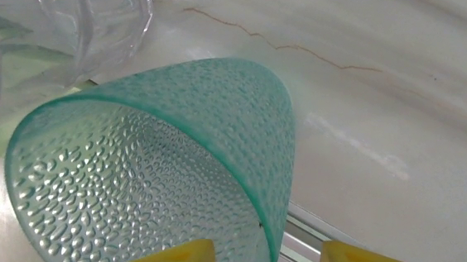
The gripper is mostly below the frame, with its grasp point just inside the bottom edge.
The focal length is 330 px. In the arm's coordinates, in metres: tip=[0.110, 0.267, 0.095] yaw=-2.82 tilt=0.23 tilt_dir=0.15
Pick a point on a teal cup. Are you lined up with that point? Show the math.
Teal cup: at (147, 187)
Going straight down, the gripper lands at: (304, 139)
Gap right in the picture ≈ -0.062 m
Gap up in the picture ≈ -0.008 m
Picture right, in the arm's axes = (cos(yaw), sin(yaw)) = (cos(-2.82), sin(-2.82)) = (-0.949, -0.316)
Picture up, in the arm's axes = (-sin(yaw), cos(yaw)) = (0.316, -0.949)
Move = gap right · picture right + gap up · picture up = -0.062 · (-0.949, -0.316) + (-0.008) · (0.316, -0.949) = (0.056, 0.027) m
Goal = tip + move = (0.110, 0.267) + (0.056, 0.027) = (0.166, 0.294) m
Length of the move = √(0.056² + 0.027²) = 0.062 m
Lined up (within 0.02 m)? 0.062 ≥ 0.02, so no
